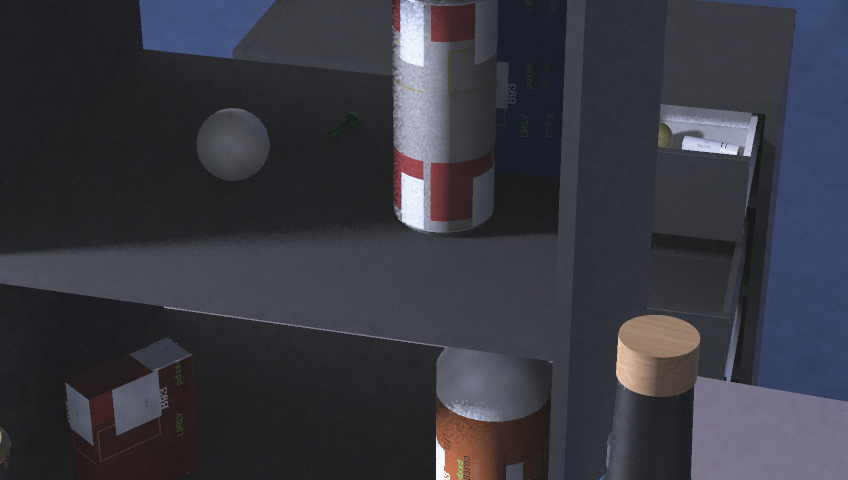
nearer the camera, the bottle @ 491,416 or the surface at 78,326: the bottle @ 491,416
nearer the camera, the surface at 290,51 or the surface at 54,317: the surface at 54,317
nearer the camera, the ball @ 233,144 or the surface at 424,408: the ball @ 233,144
